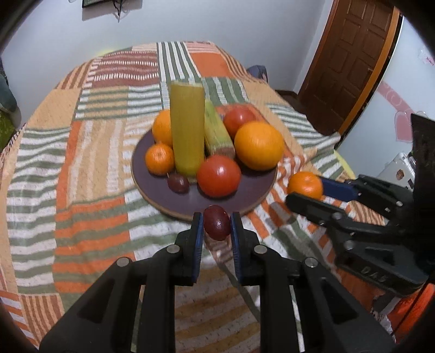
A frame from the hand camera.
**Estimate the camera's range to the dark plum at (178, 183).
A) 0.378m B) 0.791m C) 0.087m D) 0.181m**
D

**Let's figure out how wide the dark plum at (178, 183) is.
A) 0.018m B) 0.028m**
B

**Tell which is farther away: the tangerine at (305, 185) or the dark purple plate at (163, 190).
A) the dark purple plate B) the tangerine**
A

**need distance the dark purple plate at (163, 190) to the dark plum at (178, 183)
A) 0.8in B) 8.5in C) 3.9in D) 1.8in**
A

